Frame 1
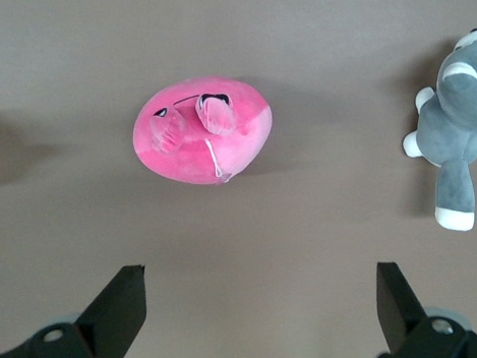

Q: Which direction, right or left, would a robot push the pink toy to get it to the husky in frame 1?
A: right
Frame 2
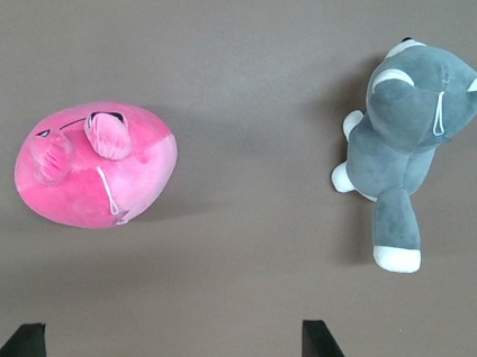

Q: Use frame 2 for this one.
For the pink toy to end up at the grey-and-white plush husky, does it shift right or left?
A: right
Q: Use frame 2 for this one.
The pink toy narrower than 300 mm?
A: yes
